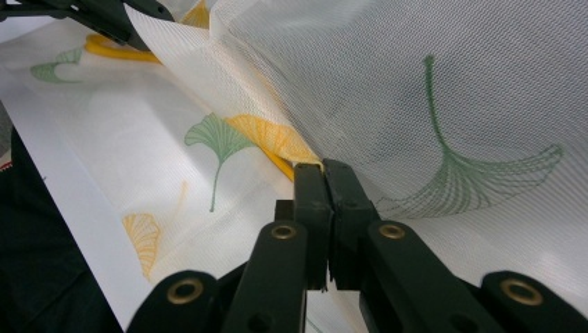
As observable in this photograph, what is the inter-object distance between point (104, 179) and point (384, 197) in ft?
0.542

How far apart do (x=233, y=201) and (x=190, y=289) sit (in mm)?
105

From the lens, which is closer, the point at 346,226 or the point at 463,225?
the point at 346,226

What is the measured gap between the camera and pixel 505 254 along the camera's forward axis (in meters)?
0.123

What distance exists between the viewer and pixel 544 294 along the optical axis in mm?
56

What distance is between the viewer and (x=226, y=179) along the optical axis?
168 millimetres

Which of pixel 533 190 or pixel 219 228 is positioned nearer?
pixel 533 190

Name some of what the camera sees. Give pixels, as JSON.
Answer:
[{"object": "draped mesh", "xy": [451, 83]}]

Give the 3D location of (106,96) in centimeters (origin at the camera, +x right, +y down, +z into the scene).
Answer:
(-12.6, -4.7, 20.2)

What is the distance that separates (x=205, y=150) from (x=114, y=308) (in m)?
0.100

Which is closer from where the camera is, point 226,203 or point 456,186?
point 456,186

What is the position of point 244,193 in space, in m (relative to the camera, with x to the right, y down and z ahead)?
(-0.026, 0.015, 0.164)

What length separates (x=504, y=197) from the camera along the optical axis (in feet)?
0.403

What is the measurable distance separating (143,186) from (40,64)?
13.9 centimetres

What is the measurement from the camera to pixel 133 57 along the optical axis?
0.668 ft

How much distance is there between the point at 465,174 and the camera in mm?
130

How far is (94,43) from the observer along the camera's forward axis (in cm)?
21.0

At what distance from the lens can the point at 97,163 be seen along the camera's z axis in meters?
0.189
